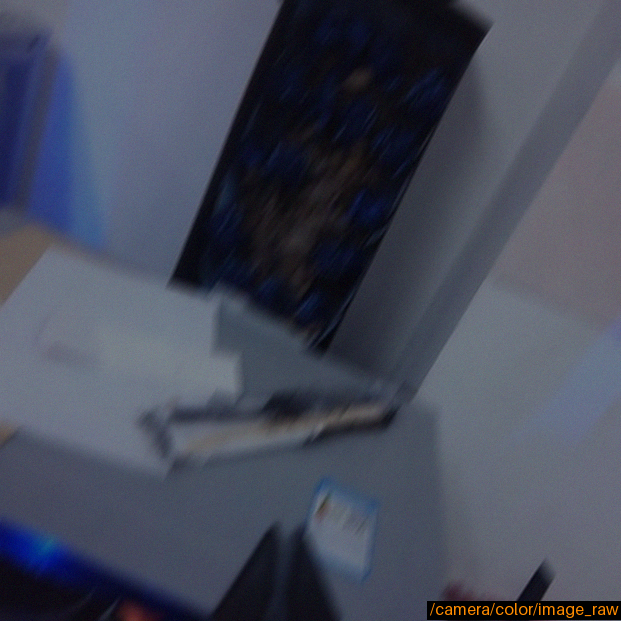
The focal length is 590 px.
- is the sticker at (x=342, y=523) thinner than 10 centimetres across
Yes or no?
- Yes
